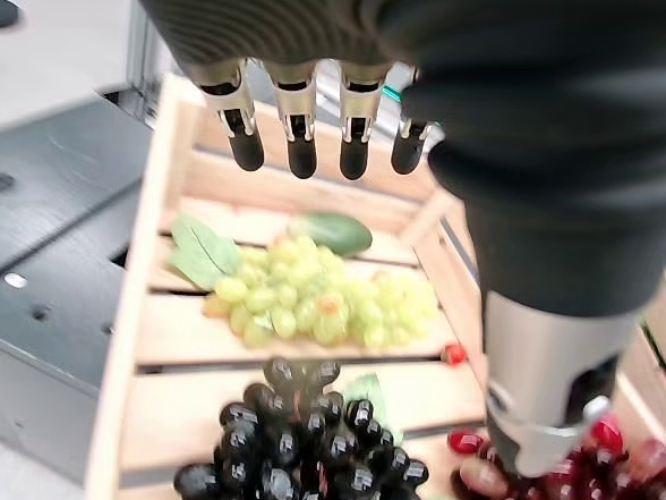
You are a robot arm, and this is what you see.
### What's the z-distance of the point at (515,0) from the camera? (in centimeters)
Close to 4.6 centimeters.

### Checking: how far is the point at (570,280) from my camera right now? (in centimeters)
Roughly 6.0 centimeters.

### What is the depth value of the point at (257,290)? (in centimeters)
30.2 centimeters.

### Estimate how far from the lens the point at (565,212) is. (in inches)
Roughly 2.1 inches.

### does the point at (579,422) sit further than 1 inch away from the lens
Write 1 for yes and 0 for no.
1

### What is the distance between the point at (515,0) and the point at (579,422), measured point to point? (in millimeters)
I get 81 millimeters.

